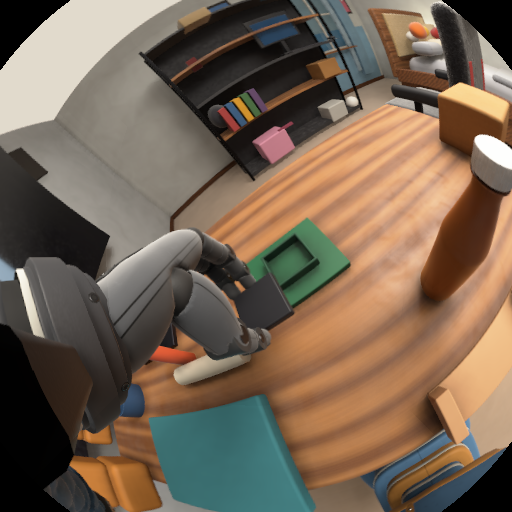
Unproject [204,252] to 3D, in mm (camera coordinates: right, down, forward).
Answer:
(-39, -3, 141)

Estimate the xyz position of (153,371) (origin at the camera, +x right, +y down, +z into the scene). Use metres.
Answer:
(-0.230, 0.260, 0.330)

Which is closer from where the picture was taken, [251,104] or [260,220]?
[260,220]

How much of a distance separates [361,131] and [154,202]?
9.695ft

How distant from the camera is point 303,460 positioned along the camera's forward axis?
128mm

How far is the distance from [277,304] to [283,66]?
2.665 m

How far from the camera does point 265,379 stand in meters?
0.216

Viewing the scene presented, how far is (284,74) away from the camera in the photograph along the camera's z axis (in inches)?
60.52

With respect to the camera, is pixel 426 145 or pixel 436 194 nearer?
pixel 436 194

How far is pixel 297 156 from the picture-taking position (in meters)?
1.931

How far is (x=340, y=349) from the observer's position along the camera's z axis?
189 millimetres

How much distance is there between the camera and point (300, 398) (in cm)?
18.1

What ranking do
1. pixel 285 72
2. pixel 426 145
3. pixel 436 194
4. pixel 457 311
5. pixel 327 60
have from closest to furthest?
1. pixel 457 311
2. pixel 436 194
3. pixel 426 145
4. pixel 327 60
5. pixel 285 72

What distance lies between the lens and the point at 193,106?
4.367 feet

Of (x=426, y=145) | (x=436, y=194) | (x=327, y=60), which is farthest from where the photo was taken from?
(x=327, y=60)

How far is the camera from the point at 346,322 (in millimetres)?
201

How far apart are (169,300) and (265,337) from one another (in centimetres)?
9.5

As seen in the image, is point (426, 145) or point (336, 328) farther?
point (426, 145)

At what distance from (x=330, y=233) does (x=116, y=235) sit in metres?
1.957

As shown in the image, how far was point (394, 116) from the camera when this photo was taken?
12.19 inches

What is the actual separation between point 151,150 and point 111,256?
1647 millimetres

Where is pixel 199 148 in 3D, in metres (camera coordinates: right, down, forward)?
(-0.803, -1.527, 2.330)

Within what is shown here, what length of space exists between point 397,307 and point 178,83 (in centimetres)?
240.2
